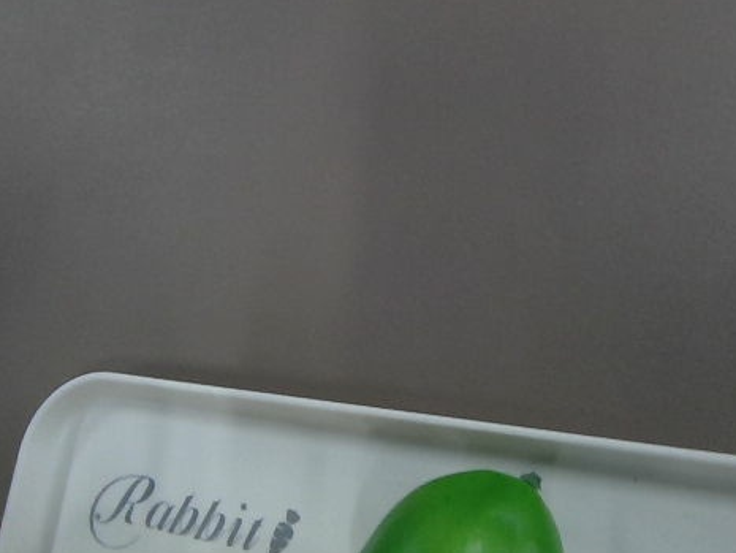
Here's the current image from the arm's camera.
Point (390, 533) is less than 3.6 inches from camera, true? Return a boolean.
Answer: false
camera-to-point (222, 41) minus camera-to-point (155, 523)? Write numbers in words.
Answer: two inches
For this image, determine the depth of point (314, 466). Write numbers in words.
Answer: ten inches
What is the depth value of point (417, 168)? Write numbers in words.
Answer: eleven inches
the depth at point (527, 254)? Write numbers in words.
Answer: ten inches
What's the distance from my viewpoint to point (390, 363)? Write numbers in words.
Answer: ten inches
What is the Euclidean distance between point (417, 168) and point (527, 254)? Write numbers in words.
Answer: two inches
I need the actual distance from point (390, 533) to point (390, 363), not the on-screen one. Write numbers in words.
Answer: three inches
